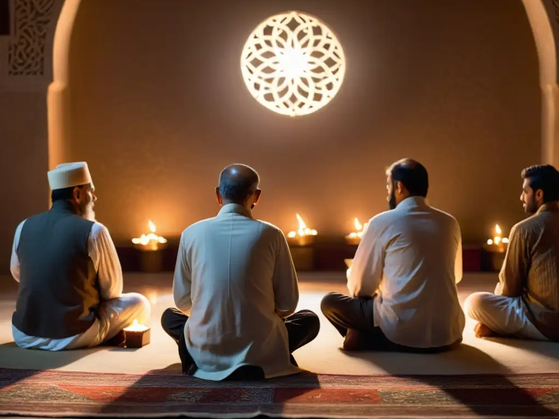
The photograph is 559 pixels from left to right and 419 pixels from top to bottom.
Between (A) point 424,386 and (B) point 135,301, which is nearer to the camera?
(A) point 424,386

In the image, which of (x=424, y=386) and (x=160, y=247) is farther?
(x=160, y=247)

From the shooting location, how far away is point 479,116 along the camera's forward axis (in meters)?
7.16

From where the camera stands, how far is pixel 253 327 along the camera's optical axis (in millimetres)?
3014

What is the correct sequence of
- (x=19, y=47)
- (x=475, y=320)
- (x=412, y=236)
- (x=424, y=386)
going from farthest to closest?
(x=19, y=47), (x=475, y=320), (x=412, y=236), (x=424, y=386)

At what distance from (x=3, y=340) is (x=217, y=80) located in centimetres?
397

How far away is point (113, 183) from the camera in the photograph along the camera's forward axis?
7.37 meters

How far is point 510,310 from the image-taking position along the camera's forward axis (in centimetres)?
387

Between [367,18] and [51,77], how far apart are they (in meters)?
3.15

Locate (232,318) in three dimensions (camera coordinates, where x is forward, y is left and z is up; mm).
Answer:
(3010, 202, -467)

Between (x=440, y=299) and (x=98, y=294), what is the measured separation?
1804 mm

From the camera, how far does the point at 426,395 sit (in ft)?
9.25

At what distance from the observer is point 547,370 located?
325 cm

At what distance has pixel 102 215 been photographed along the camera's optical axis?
738 cm

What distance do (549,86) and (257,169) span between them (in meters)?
2.98

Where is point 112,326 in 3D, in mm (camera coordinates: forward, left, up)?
(3789, 902, -635)

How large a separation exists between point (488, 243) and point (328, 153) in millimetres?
1838

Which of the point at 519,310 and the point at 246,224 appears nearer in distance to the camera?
the point at 246,224

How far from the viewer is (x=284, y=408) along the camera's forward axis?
264cm

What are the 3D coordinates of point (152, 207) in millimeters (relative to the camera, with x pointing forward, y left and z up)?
(7346, 1328, 26)

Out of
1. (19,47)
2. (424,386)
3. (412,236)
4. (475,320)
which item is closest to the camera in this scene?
(424,386)

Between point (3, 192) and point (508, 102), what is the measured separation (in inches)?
199

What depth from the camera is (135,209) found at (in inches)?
289
